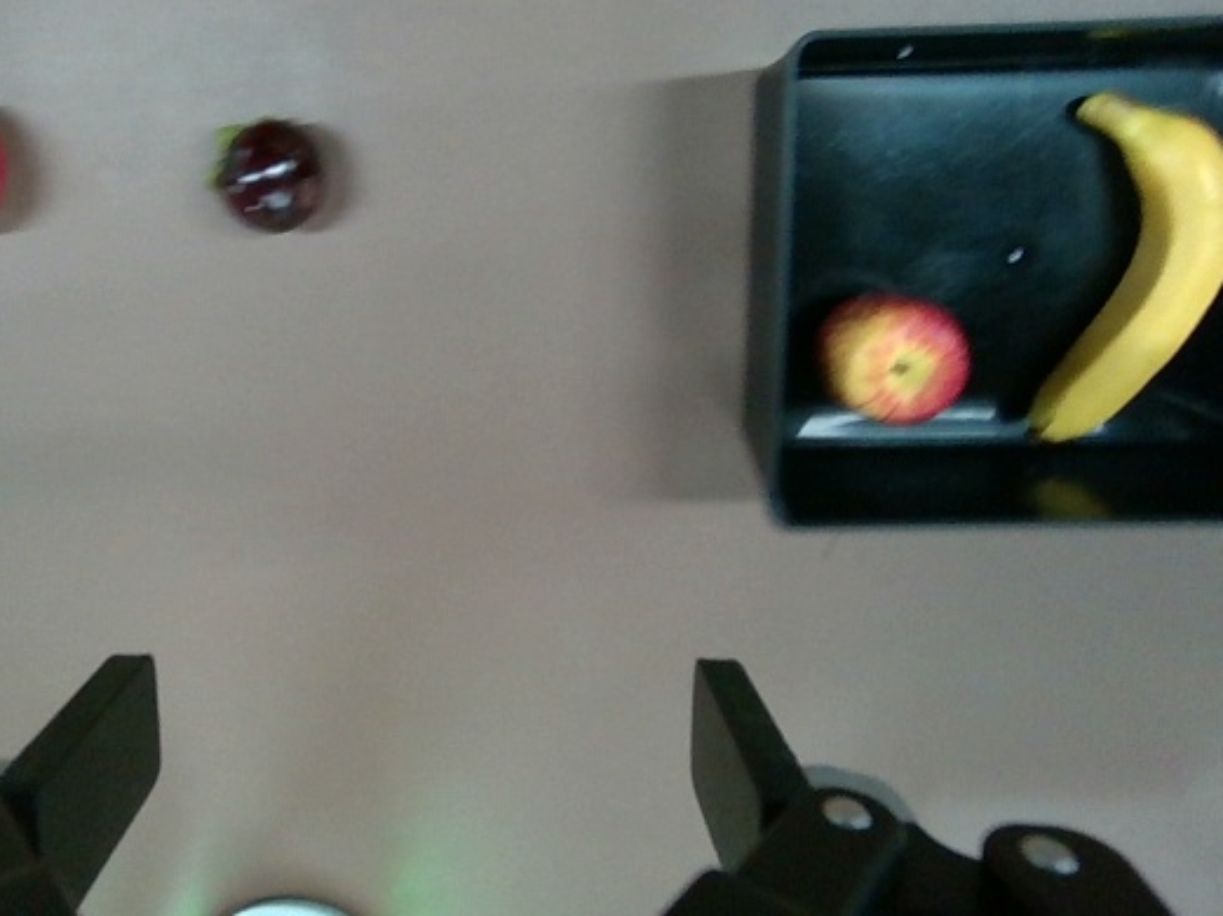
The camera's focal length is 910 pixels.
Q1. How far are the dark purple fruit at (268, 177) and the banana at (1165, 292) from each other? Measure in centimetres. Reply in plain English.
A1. About 48.0 centimetres.

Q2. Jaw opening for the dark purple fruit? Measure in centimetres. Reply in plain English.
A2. About 5.5 centimetres.

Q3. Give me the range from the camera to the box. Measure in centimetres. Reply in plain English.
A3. Approximately 51.0 centimetres.

